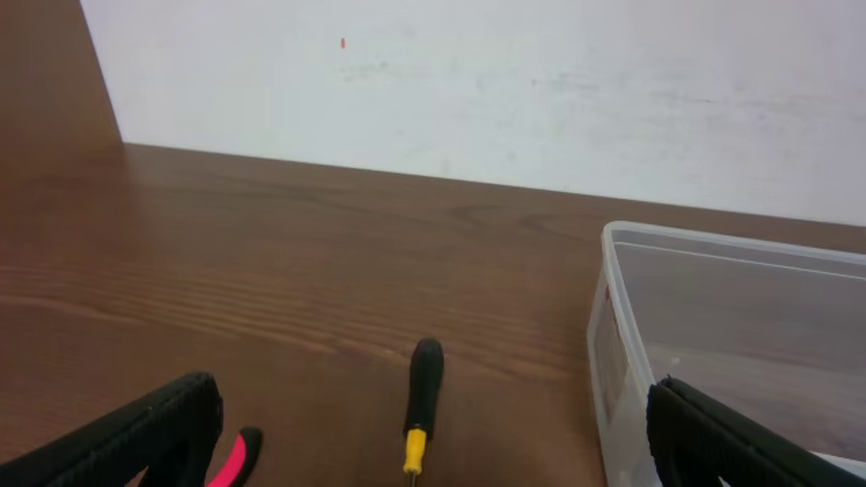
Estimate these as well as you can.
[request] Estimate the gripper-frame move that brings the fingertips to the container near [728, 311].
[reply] 22.1 cm right, 11.9 cm down and 20.3 cm forward
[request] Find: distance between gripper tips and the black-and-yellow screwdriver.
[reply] 23.1 cm
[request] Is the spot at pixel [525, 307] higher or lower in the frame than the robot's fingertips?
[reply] Higher
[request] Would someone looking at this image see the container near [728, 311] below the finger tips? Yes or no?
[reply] No
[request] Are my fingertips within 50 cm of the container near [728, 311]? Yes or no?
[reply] Yes
